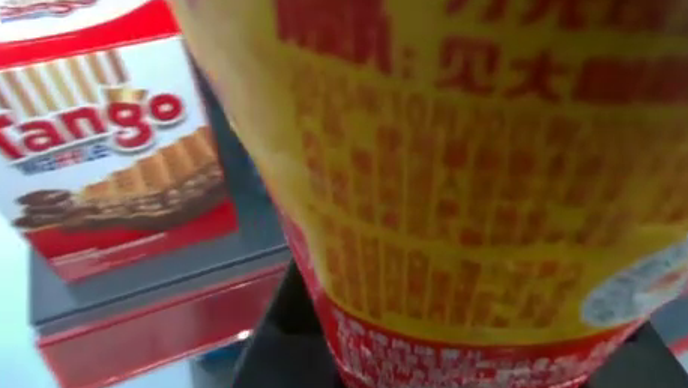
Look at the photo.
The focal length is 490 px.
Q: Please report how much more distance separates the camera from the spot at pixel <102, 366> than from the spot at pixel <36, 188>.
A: I'd say 4.6 cm.
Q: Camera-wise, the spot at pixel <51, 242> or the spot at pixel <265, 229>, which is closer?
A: That's the spot at pixel <51, 242>.
